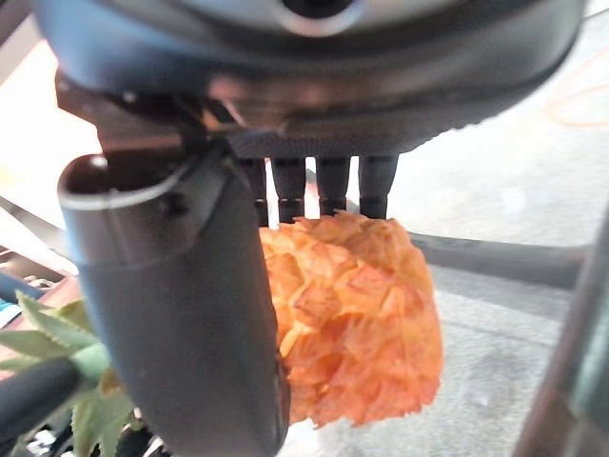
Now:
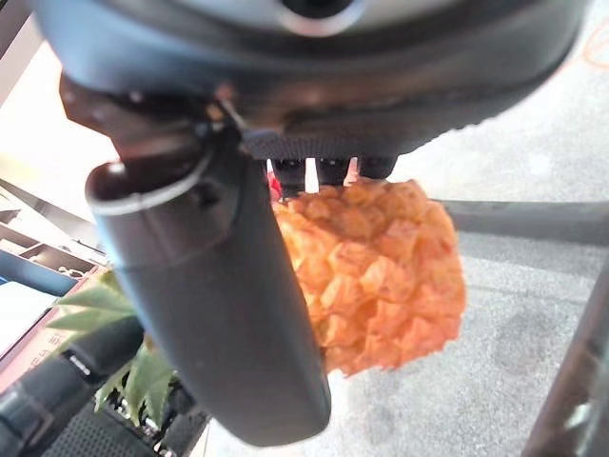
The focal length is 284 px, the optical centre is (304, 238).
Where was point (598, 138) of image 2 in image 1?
[566, 184]
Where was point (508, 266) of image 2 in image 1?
[481, 303]
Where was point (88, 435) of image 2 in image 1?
out of view
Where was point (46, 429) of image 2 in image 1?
out of view
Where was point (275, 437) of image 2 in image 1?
out of view
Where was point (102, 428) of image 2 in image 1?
out of view
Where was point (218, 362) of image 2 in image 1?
on the gripper
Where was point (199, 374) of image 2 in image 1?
on the gripper
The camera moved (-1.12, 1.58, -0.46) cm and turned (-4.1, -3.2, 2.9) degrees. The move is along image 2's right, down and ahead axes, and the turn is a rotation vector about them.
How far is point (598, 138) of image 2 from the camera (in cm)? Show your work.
Match in image 1: (566, 184)
Lens distortion: small
Corrected for the turn = (566, 184) rotated by (4.1, 3.2, -2.9) degrees = (599, 144)
Disparity in y = 144 - 138 = 6 px, too small to triangulate
Estimated depth ~ 49.2 cm
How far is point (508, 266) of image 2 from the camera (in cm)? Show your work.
Match in image 1: (481, 303)
Lens distortion: small
Corrected for the turn = (481, 303) rotated by (4.1, 3.2, -2.9) degrees = (504, 274)
Disparity in y = 274 - 266 = 8 px, too small to triangulate
Estimated depth ~ 51.9 cm
